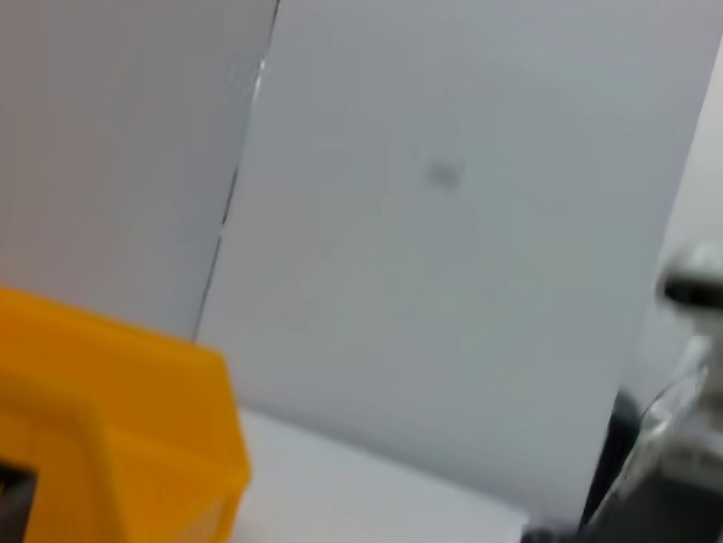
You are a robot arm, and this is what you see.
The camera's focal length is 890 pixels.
shallower of the point at (433, 358) and the point at (63, 261) = the point at (63, 261)
depth of the point at (656, 166) = 79.3 centimetres
depth of the point at (120, 269) = 72.9 centimetres
nearer to lens (the point at (32, 217) / the point at (643, 148)) = the point at (32, 217)
distance the point at (120, 269) to the point at (32, 217) = 12.9 centimetres
dist the point at (386, 474) to the point at (656, 166) = 35.9 centimetres
